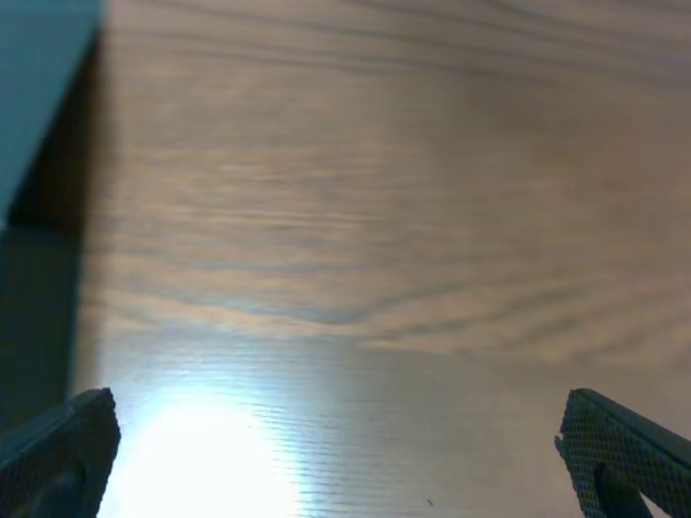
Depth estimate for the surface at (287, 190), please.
approx. 0.323 metres

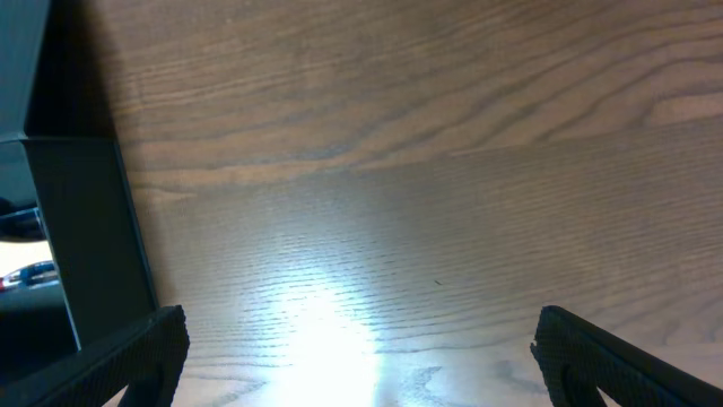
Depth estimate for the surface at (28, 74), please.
approx. 0.248 metres

